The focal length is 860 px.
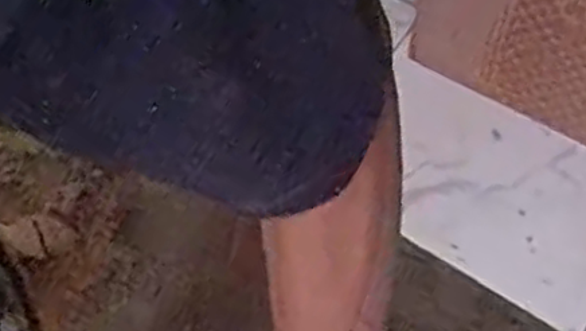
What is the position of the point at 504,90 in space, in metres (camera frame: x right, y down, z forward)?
(0.358, -0.127, 1.441)

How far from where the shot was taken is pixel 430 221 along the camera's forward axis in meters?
1.341

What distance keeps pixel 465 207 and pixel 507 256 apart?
0.095 meters

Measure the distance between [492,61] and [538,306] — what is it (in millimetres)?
399

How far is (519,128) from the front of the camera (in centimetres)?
141.9

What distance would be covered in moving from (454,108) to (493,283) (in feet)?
0.976

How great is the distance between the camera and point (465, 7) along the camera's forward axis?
1350 millimetres

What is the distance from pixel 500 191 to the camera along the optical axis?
53.12 inches

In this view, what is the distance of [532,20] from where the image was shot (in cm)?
128.4

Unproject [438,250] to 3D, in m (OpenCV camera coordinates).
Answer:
(0.223, 0.128, 1.322)

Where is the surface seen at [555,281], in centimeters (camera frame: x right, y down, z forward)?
(38.7, 16.9, 128.0)

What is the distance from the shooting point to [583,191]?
52.49 inches

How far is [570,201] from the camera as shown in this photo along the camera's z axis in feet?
4.371

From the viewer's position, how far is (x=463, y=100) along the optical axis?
1.444 metres

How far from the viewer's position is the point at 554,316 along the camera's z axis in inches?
49.69
